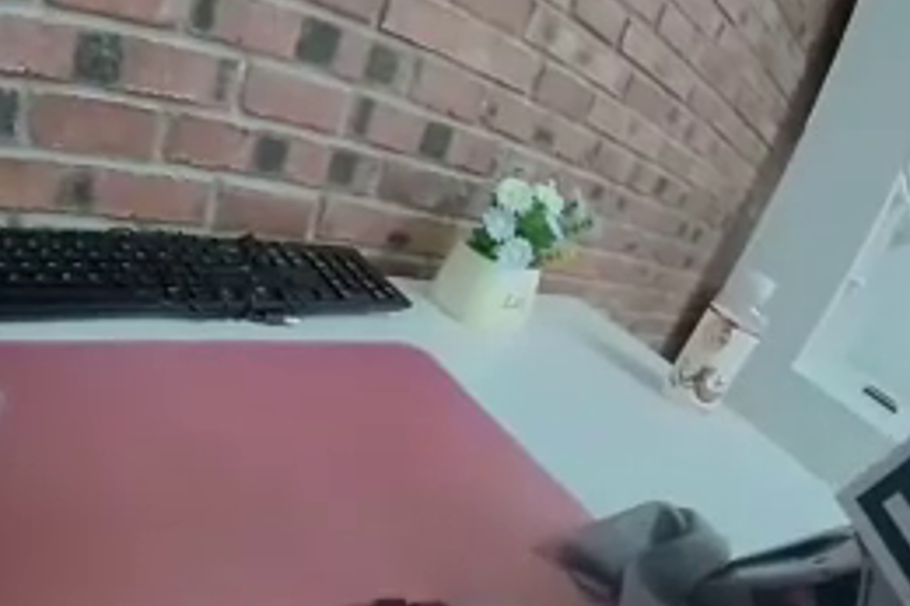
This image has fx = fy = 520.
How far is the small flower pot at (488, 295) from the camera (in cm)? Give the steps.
True span ≈ 11.4 cm
Opposite edges: (439, 275), (531, 308)
Span in the image = √((531 − 439)² + (308 − 275)²) = 98 px
Depth = focal length × true span ÷ span in the image = 520 × 11.4 ÷ 98 = 60.5 cm
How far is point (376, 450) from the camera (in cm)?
33.7
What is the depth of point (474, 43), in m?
0.55
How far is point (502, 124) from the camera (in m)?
0.64
